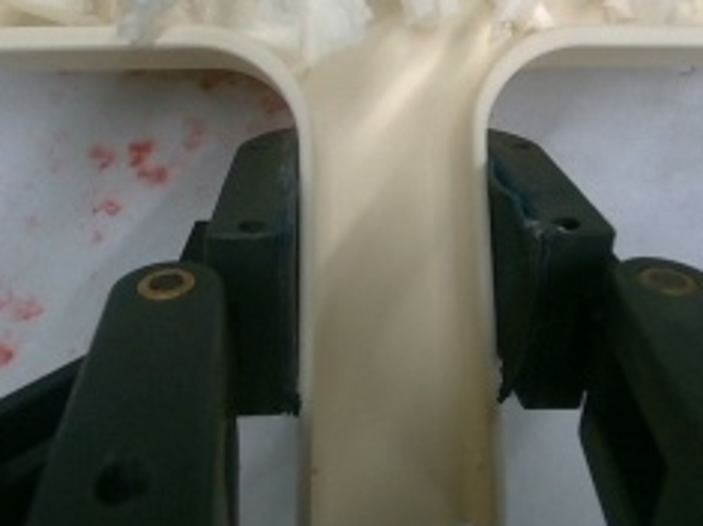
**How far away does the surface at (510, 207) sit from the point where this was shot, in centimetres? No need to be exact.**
around 8 cm

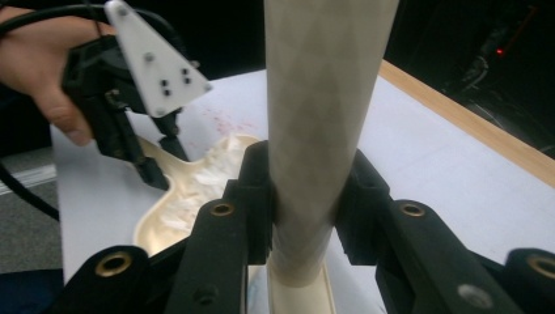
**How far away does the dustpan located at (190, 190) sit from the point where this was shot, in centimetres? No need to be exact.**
around 28 cm

